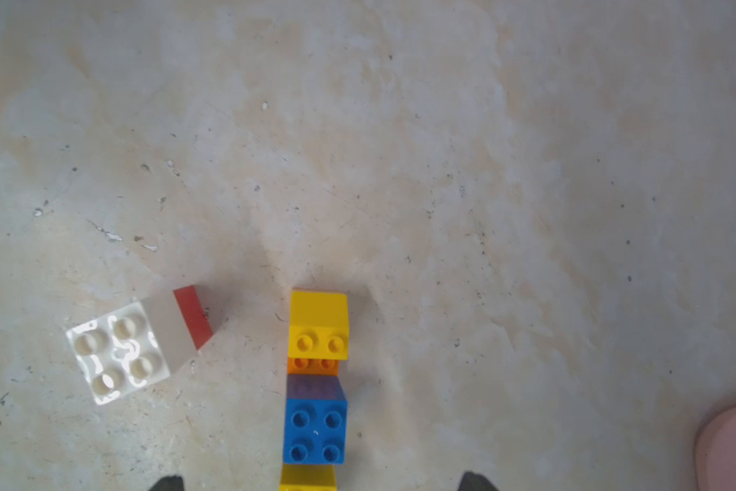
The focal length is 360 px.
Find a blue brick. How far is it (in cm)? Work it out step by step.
Position in the image: (315, 398)
Opposite edges: (285, 418), (346, 421)
Apparent span = √((346 − 285)² + (421 − 418)²) = 61 px
Physical span ≈ 3.0 cm
Depth = focal length × physical span ÷ apparent span = 360 × 3.0 ÷ 61 = 17.7 cm
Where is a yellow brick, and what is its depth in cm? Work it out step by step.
Position in the image: (319, 317)
Opposite edges: (318, 358), (321, 292)
Apparent span = √((321 − 318)² + (358 − 292)²) = 66 px
Physical span ≈ 3.5 cm
Depth = focal length × physical span ÷ apparent span = 360 × 3.5 ÷ 66 = 19.1 cm
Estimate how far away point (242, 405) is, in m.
0.226
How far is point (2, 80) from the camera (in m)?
0.201
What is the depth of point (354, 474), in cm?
23.5
